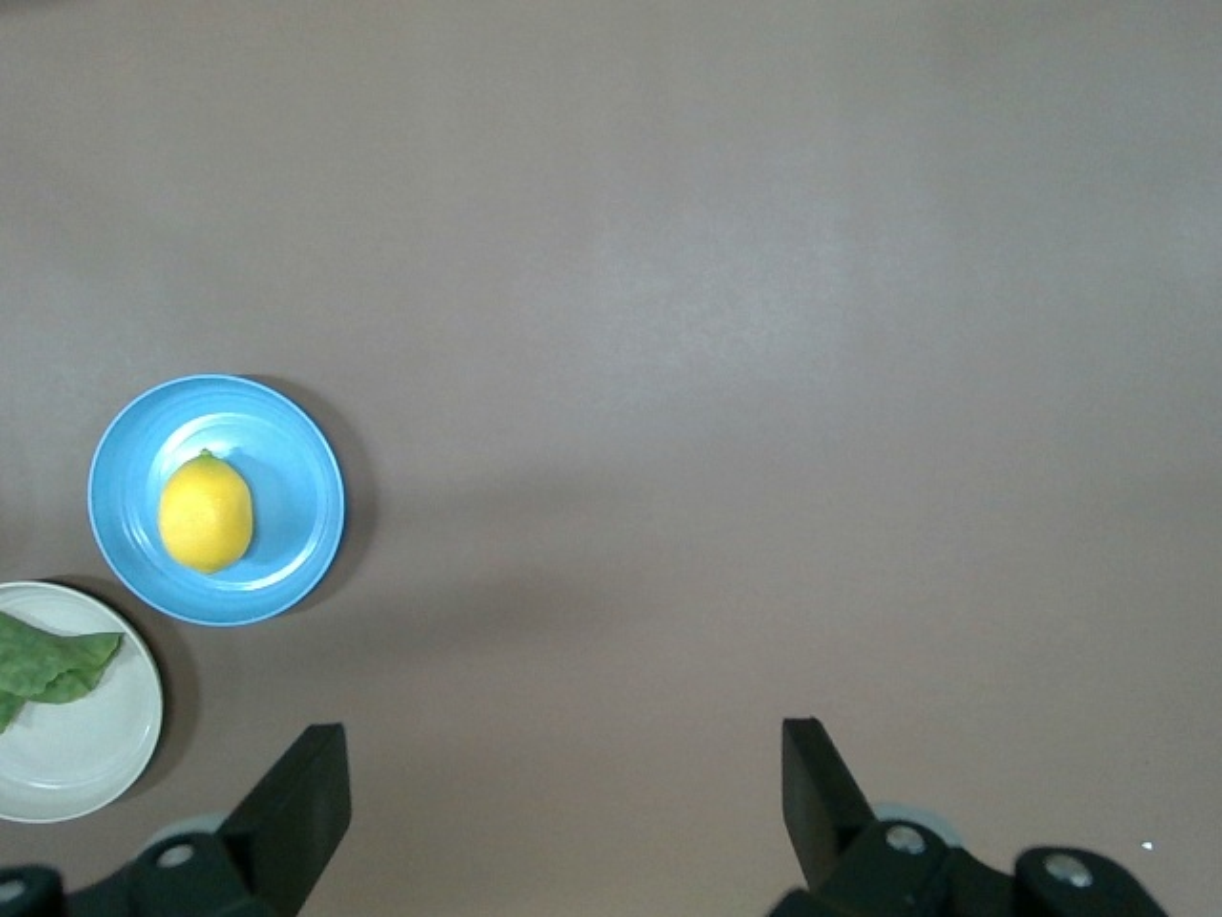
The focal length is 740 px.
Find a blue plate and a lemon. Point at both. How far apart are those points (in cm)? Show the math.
Blue plate: pixel (226, 415), depth ≈ 58.4 cm
Lemon: pixel (205, 516), depth ≈ 53.7 cm
Difference in the image plane ≈ 7.7 cm
Depth difference = 58.4 − 53.7 = 4.7 cm
Straight-line distance = √(difference in the image plane² + depth difference²) = √(7.7² + 4.7²) = 9.0 cm
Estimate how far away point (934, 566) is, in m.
0.610
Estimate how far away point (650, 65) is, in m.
0.570
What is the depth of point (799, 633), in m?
0.614
